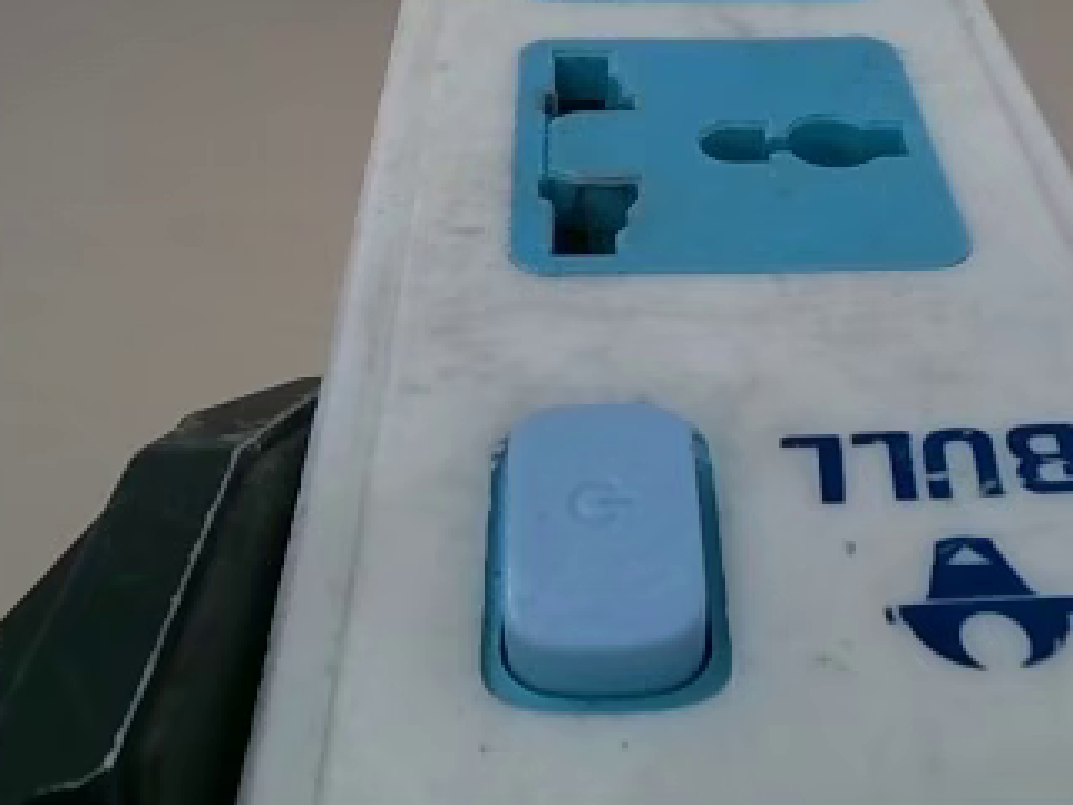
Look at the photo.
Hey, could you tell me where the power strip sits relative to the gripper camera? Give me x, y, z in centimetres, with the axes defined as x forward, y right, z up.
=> [6.8, 0.8, -1.6]
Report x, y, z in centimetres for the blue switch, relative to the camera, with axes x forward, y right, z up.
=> [6.8, -0.1, -1.2]
